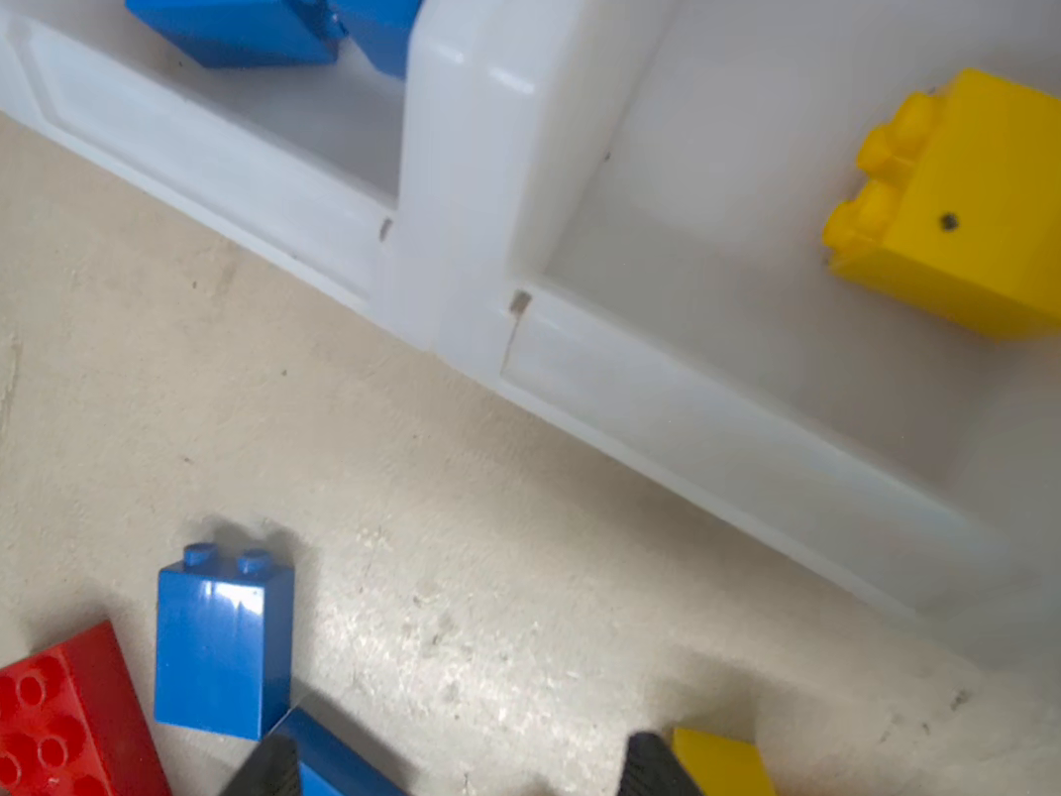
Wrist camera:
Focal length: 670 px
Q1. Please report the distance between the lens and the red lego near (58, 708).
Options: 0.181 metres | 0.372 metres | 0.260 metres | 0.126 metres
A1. 0.181 metres

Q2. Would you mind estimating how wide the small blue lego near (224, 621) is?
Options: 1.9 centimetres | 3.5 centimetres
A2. 3.5 centimetres

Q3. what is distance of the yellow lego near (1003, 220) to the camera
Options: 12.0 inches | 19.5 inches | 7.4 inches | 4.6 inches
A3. 4.6 inches

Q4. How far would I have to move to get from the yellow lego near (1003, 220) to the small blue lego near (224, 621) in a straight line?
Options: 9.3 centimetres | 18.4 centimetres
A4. 18.4 centimetres

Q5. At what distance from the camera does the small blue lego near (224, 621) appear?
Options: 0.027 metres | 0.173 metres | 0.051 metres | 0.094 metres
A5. 0.173 metres

